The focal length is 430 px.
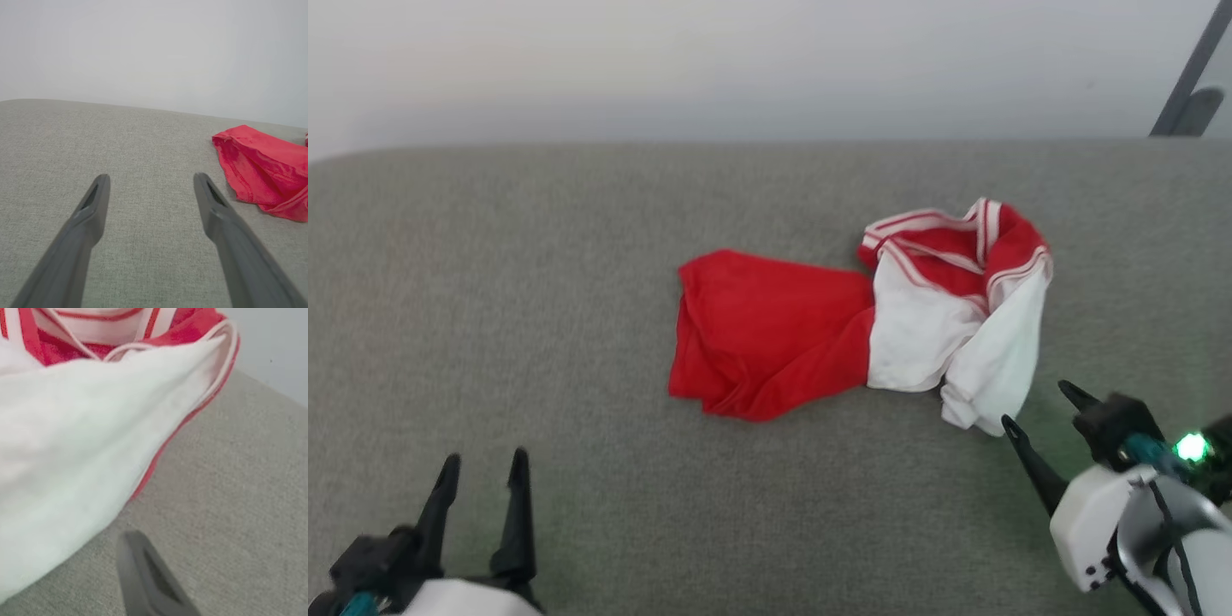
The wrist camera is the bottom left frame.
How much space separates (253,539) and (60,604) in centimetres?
12.1

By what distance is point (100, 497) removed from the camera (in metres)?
0.161

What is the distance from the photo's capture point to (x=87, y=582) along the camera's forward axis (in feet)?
0.625

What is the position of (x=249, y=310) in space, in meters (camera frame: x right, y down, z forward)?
(0.100, -0.167, 0.532)

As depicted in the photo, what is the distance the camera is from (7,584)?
0.143m

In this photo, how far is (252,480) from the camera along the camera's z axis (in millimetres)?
295

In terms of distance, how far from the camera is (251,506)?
27.7 cm

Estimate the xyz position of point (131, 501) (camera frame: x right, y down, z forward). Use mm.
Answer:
(-12, 20, 228)

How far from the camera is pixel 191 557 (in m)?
0.229

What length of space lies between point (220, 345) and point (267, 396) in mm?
214

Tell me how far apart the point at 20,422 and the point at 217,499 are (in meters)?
0.155

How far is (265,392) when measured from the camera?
15.31 inches

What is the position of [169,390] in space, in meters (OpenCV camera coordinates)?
(0.005, -0.026, 0.167)

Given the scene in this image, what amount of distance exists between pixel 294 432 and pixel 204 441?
10.0 centimetres

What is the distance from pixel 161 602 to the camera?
0.084m

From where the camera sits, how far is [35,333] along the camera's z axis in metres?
0.223
